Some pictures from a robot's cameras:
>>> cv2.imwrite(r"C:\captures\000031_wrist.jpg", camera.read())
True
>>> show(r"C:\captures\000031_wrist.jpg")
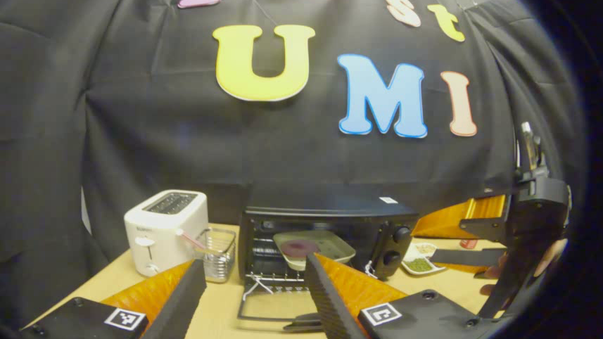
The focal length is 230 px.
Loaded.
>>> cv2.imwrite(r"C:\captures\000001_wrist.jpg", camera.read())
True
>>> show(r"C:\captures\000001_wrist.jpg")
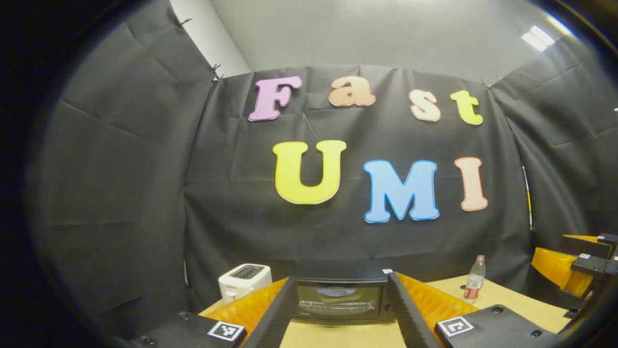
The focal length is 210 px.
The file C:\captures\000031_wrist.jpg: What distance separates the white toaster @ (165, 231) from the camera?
Approx. 0.349 metres.

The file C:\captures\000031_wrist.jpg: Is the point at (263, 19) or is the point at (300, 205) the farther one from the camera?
The point at (263, 19).

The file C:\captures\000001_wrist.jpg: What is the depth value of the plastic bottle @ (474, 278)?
Approx. 0.445 metres.

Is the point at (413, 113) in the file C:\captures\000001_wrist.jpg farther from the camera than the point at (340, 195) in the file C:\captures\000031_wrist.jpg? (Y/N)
Y.

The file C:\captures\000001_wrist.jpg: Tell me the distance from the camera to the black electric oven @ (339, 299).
Approx. 0.505 metres.

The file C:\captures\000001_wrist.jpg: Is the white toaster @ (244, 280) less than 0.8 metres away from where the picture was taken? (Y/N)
Y.

